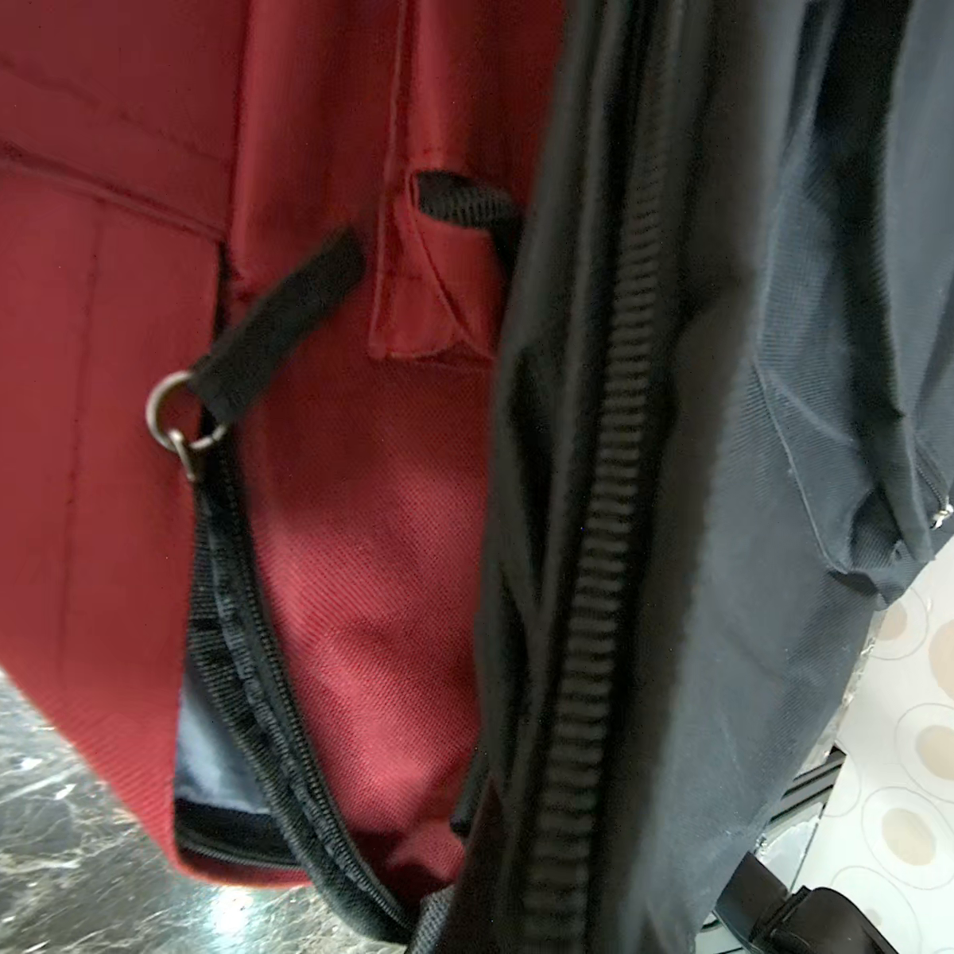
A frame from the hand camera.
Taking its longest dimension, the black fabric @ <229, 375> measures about 0.042 metres.
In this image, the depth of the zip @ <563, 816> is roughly 0.073 metres.
